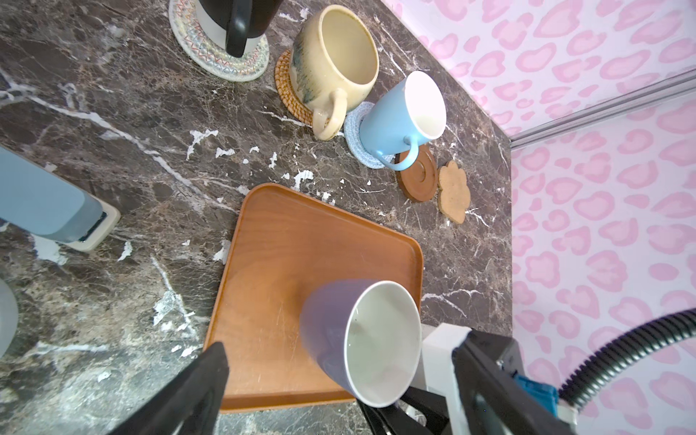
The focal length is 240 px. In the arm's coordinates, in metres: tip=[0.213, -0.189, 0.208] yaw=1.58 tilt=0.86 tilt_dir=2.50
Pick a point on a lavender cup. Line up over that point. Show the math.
Lavender cup: at (331, 331)
Going straight down, the gripper lands at: (225, 300)
Gap right in the picture ≈ 0.057 m
Gap up in the picture ≈ -0.015 m
Picture right, in the arm's axes = (cos(yaw), sin(yaw)) = (cos(1.58), sin(1.58)) = (-0.009, 1.000)
Picture up, in the arm's axes = (-sin(yaw), cos(yaw)) = (-1.000, -0.009)
Move = gap right * picture right + gap up * picture up = 0.057 * (-0.009, 1.000) + (-0.015) * (-1.000, -0.009) = (0.014, 0.057) m
New position = tip + move = (0.213, -0.189) + (0.014, 0.057) = (0.227, -0.132) m
Length of the move = sqrt(0.014^2 + 0.057^2) = 0.059 m
Lined up already (within 0.02 m)? 0.059 >= 0.02, so no
